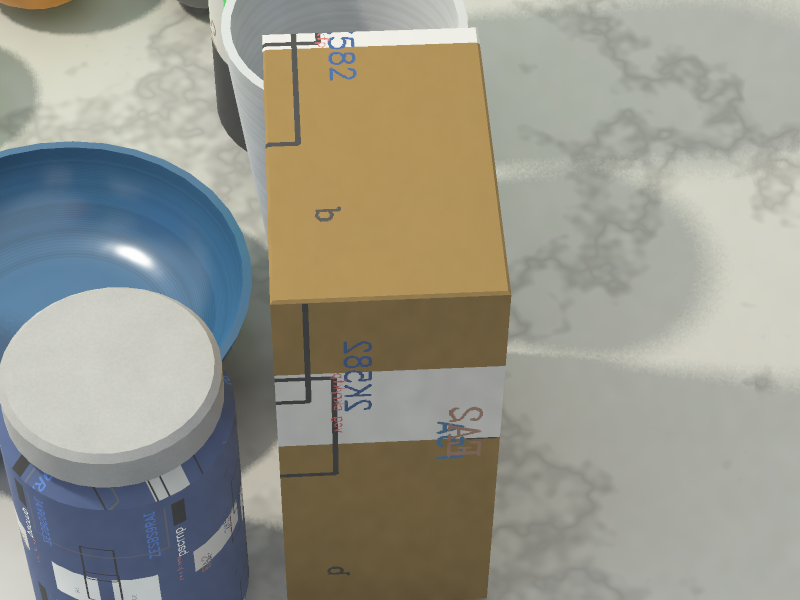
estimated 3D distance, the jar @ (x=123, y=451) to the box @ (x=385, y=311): 81 mm
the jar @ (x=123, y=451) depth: 559 mm
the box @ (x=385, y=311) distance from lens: 549 mm
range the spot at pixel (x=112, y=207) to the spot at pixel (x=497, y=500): 180 mm
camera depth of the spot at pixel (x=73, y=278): 742 mm
